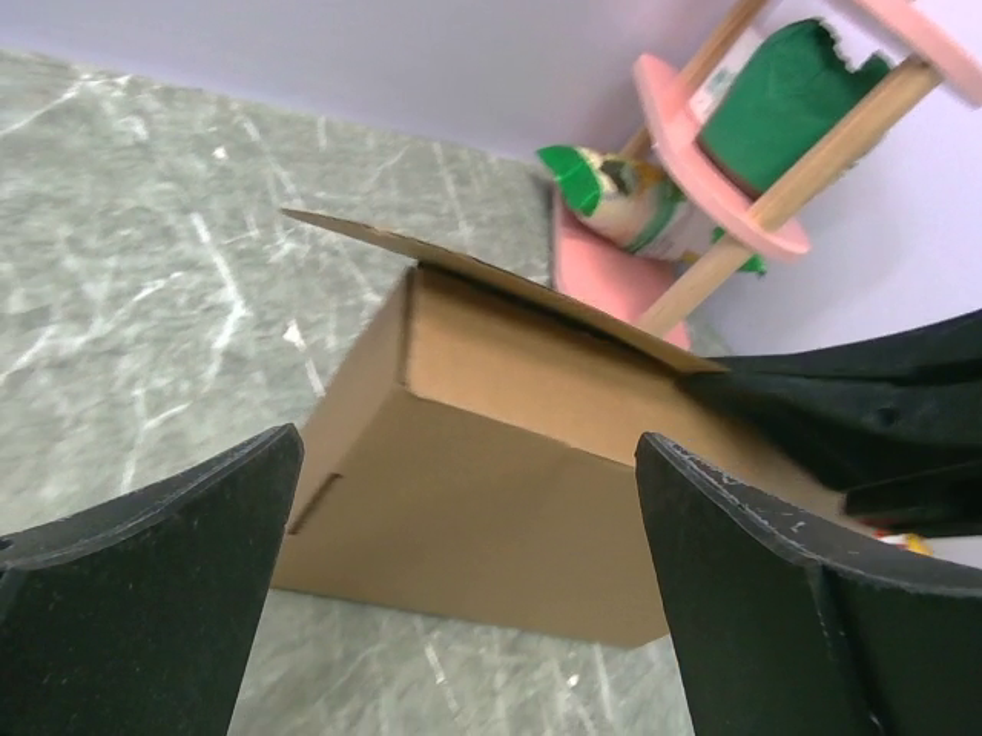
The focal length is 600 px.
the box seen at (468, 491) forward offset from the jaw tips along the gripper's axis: 35 mm
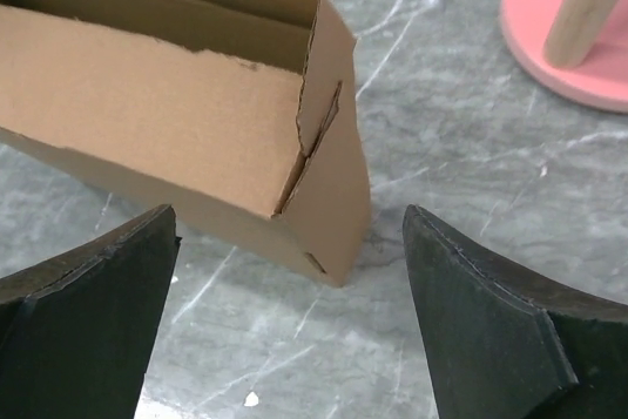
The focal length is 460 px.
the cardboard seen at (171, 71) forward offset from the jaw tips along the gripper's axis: 75 mm
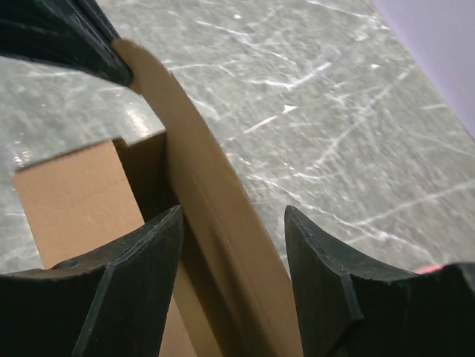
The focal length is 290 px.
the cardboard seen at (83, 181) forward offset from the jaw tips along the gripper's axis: 28 mm
